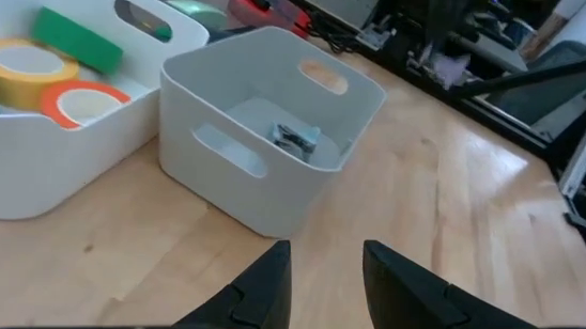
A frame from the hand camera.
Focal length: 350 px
Aligning with the tape seen at (24, 68). Lateral correction? Vertical correction?

20.3 centimetres left and 5.4 centimetres up, then it's aligned.

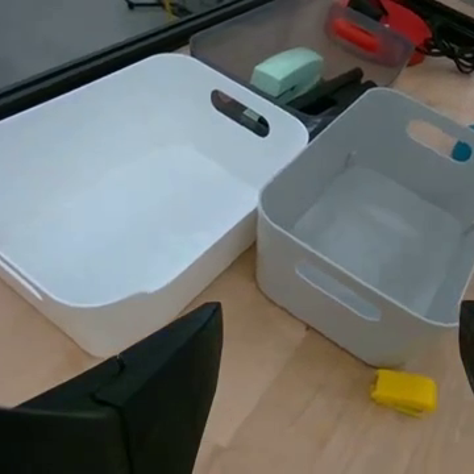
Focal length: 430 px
Aligning with the small yellow block. Lateral correction? Vertical correction?

5.4 centimetres right and 11.9 centimetres down, then it's aligned.

